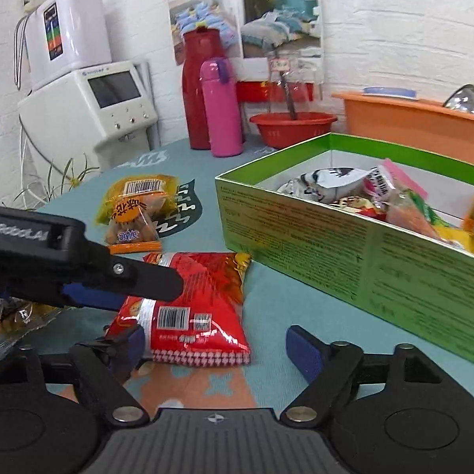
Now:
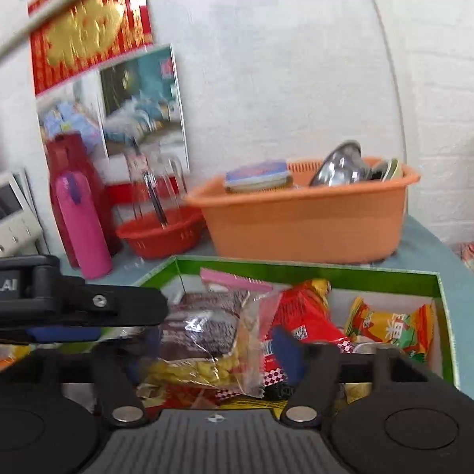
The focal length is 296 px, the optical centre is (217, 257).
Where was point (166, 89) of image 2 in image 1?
[309, 9]
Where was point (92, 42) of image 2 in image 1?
out of view
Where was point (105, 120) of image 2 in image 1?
[244, 24]
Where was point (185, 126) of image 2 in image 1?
[324, 45]
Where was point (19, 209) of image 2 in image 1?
[137, 96]
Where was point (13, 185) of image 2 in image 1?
[133, 74]
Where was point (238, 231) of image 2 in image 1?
[379, 130]
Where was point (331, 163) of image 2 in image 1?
[456, 97]
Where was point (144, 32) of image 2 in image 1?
out of view
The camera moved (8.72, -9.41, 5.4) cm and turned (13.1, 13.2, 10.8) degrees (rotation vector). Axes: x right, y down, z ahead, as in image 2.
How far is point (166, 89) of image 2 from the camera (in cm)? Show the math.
Match in image 1: (309, 9)
Lens distortion: too large to triangulate
Depth ≈ 51.7 cm
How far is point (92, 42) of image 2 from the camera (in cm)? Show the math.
Match in image 1: out of view, so can't triangulate
Depth ≈ 50.1 cm
